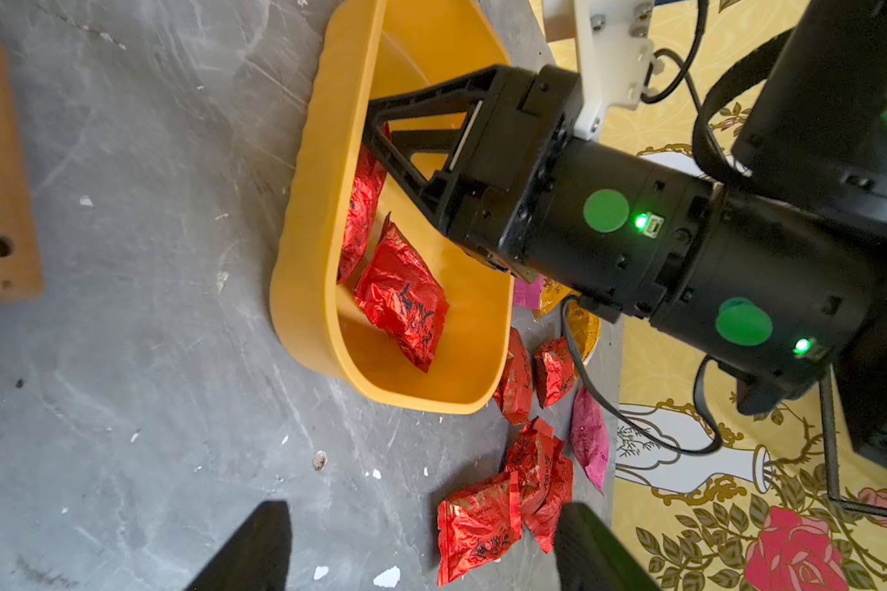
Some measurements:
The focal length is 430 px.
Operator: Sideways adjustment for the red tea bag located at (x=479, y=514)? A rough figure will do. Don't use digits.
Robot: right two inches
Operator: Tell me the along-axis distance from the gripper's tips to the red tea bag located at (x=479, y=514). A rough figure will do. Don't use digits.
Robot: six inches
